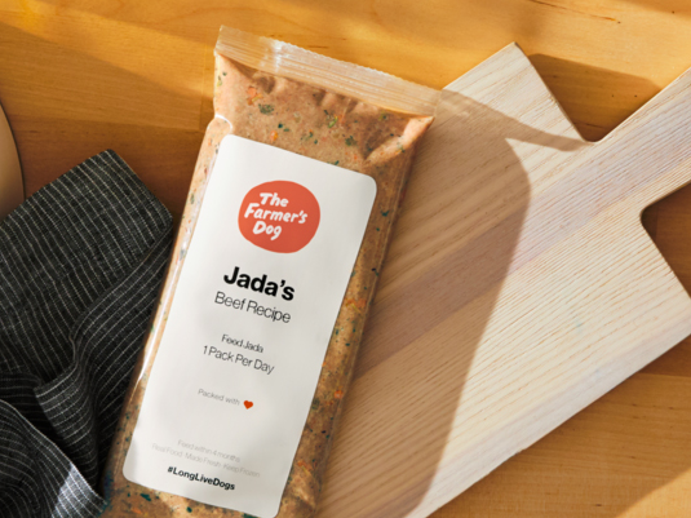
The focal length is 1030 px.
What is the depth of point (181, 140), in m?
0.538
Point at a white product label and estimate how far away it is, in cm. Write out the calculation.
Location: (248, 327)
Edge pixels: (196, 497), (302, 156)
Apparent size = sqrt((302 - 196)^2 + (497 - 156)^2) = 357 px
Physical size: about 17.1 cm
Depth = focal length * physical size / apparent size = 1030 * 17.1 / 357 = 49.3 cm
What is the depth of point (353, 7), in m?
0.533
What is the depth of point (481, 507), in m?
0.543
